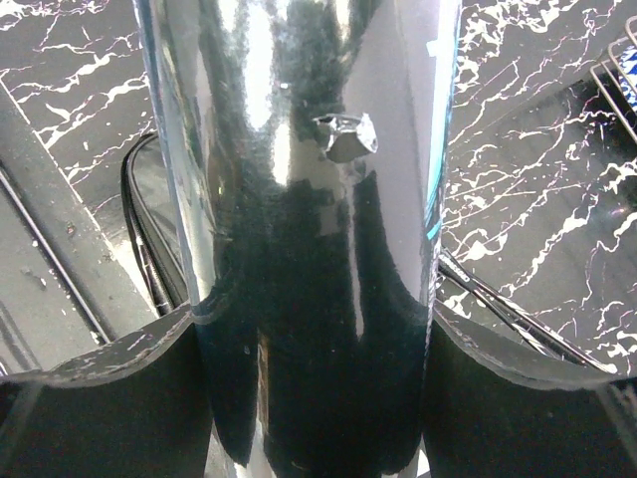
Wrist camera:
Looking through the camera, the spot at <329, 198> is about 6.5 cm away.
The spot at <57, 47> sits 34.0 cm from the camera.
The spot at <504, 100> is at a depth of 40.0 cm.
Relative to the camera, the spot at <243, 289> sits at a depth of 7.1 cm.
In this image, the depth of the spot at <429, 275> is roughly 8.2 cm.
